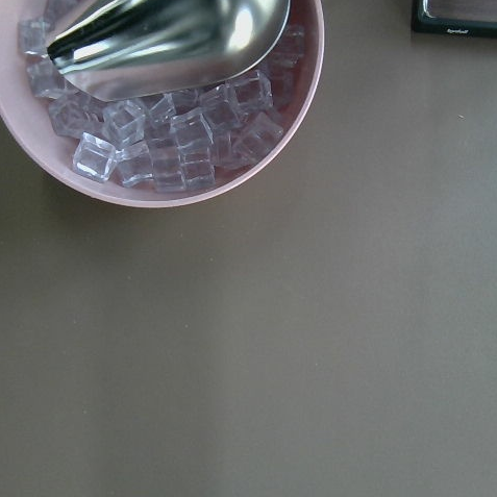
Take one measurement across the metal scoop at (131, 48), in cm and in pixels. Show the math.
True size ~ 13.9 cm
Endpoints: (48, 48), (270, 48)
Size in pixels = 270 - 48 = 222 px
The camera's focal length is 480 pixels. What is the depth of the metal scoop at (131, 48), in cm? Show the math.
Distance from the camera = focal length * true size / size in pixels = 480 * 13.9 / 222 = 30.1 cm
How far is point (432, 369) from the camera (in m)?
0.373
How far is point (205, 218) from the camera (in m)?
0.376
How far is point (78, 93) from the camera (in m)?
0.317
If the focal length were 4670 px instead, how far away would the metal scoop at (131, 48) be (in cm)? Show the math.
Distance from the camera = focal length * true size / size in pixels = 4670 * 13.9 / 222 = 292.4 cm
